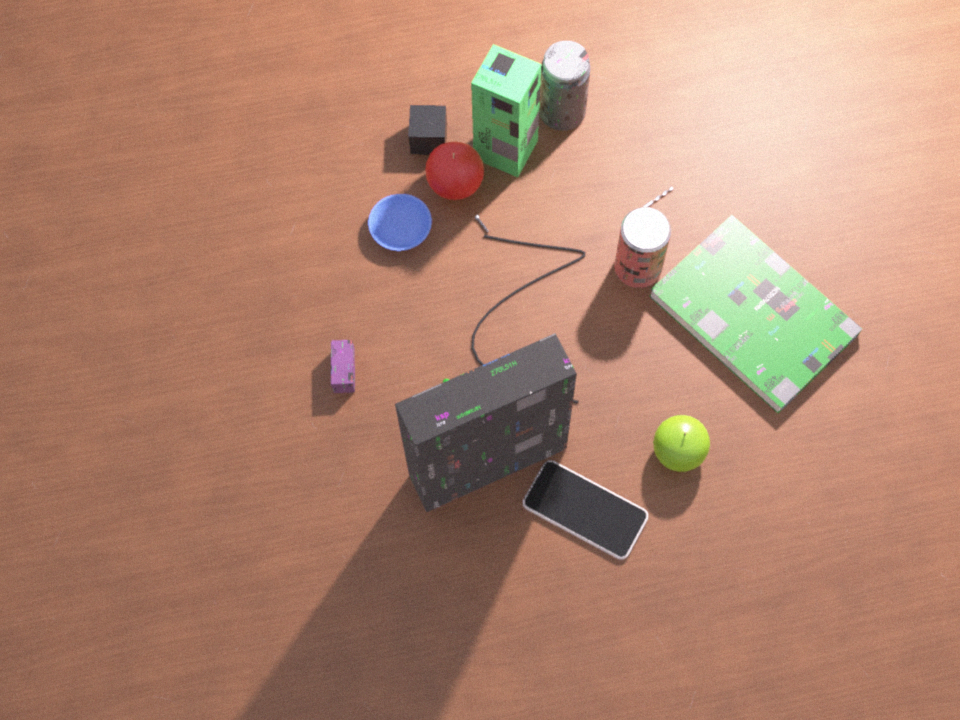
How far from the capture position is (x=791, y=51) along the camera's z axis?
2.150 meters

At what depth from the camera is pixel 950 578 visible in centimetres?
186.4

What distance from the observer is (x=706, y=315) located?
197.4 cm

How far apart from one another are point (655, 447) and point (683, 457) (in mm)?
42

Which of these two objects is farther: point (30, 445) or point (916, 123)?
point (916, 123)

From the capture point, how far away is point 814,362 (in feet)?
6.390

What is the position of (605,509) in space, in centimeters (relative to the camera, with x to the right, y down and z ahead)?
(16.2, 19.3, 189.4)

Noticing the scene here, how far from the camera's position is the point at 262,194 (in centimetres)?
207.6

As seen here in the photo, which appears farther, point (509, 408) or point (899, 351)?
point (899, 351)

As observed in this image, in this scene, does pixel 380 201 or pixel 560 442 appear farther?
pixel 380 201

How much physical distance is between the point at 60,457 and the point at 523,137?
2.473 feet

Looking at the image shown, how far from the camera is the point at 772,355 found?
6.405ft

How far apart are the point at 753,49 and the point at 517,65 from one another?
0.432 m

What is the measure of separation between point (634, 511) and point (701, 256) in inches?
14.58

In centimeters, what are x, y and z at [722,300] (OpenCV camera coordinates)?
(32.8, -8.0, 198.2)

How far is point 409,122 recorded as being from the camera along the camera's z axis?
6.748 ft

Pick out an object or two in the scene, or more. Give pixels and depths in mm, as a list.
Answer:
- jar (564, 85): 1995 mm
- cube (427, 128): 2053 mm

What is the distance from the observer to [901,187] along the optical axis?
2067 millimetres
